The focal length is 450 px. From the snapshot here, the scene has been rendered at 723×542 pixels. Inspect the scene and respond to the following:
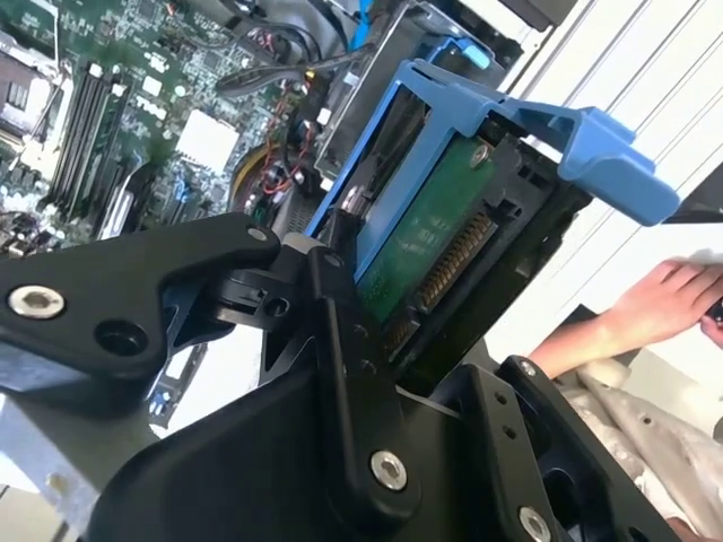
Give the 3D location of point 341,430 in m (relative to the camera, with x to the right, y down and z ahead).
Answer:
(-0.003, 0.025, 0.068)

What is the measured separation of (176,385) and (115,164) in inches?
9.19

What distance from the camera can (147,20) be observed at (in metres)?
0.365

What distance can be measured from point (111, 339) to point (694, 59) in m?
0.499

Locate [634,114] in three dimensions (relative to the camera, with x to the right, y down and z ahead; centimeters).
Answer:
(25.5, -14.3, 41.1)

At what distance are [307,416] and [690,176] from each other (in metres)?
0.510

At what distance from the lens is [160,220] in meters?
0.448

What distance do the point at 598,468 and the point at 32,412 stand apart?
0.104 m

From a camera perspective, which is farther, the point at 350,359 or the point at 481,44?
the point at 481,44

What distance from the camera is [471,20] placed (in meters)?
0.245

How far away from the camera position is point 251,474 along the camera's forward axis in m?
0.063

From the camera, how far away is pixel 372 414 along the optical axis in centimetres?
7.3

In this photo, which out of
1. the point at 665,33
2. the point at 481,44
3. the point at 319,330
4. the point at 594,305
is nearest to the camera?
the point at 319,330

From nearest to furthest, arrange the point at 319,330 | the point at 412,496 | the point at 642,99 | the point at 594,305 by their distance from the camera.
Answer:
1. the point at 412,496
2. the point at 319,330
3. the point at 642,99
4. the point at 594,305

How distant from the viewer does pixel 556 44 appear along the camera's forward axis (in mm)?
384

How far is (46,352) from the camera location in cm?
6.0

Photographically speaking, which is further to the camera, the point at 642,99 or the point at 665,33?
the point at 642,99

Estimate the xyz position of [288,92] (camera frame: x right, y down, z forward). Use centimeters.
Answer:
(-6.3, -15.6, 39.3)

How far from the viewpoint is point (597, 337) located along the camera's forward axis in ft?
2.059

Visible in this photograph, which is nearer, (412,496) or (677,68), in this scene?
(412,496)

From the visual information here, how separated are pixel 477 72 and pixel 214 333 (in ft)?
0.793

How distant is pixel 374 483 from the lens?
0.063 m

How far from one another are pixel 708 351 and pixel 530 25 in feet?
2.387
